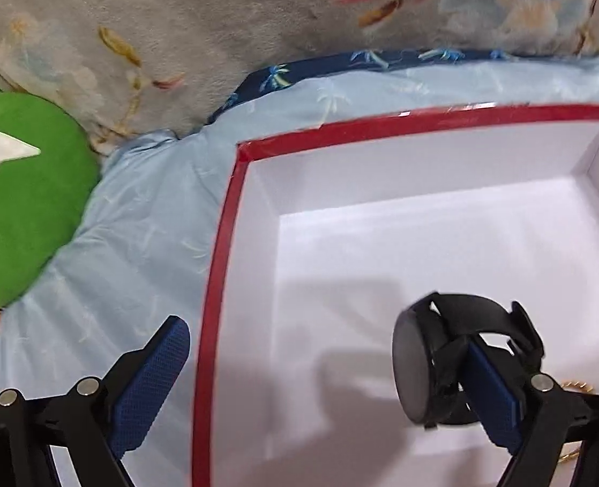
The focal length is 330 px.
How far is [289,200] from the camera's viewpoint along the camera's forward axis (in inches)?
11.12

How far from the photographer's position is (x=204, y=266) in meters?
0.30

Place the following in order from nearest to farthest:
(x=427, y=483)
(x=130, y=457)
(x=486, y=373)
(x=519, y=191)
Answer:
(x=486, y=373) < (x=427, y=483) < (x=130, y=457) < (x=519, y=191)

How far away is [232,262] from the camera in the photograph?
0.20 meters

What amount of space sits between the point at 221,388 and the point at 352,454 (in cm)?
10.0

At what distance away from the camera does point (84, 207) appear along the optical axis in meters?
0.42

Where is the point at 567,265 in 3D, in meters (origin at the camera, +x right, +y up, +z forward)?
(0.215, -0.022, 0.202)

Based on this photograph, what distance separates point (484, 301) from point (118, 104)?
0.46 metres

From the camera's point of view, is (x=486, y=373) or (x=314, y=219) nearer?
(x=486, y=373)

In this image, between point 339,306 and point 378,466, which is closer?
point 378,466

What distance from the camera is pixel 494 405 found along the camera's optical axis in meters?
0.07

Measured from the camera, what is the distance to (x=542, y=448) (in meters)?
0.04

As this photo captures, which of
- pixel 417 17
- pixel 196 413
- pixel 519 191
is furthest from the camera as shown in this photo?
pixel 417 17

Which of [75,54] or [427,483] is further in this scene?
[75,54]

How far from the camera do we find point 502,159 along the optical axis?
0.23m

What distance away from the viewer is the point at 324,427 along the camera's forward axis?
0.20 m

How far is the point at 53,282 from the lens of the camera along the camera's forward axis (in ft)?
1.16

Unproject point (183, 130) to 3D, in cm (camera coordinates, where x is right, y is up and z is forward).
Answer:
(-16.4, 15.6, 42.3)

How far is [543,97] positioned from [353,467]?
37.7 cm

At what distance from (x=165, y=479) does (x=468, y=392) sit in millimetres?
239

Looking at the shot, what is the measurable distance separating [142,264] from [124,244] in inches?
1.78

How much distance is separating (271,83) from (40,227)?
37.5cm

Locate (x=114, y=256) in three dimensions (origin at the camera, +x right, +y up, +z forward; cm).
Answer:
(-20.9, -1.7, 33.2)
